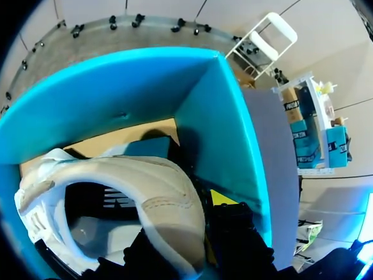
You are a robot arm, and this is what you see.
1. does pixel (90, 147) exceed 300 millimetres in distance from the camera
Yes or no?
no
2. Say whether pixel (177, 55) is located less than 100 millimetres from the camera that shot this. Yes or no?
yes
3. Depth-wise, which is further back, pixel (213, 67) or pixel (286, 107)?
pixel (286, 107)
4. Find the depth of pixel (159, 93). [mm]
110 millimetres
